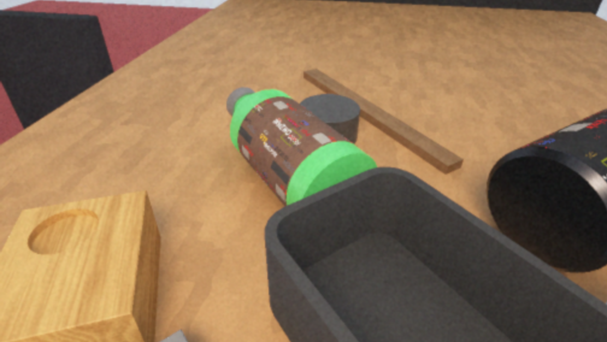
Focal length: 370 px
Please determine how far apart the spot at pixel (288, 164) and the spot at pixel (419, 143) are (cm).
14

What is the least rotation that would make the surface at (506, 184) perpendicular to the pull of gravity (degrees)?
90

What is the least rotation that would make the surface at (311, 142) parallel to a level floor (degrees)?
14

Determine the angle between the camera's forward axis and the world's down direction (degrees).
53

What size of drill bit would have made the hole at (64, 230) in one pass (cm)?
3

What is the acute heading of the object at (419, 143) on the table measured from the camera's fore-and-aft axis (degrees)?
31

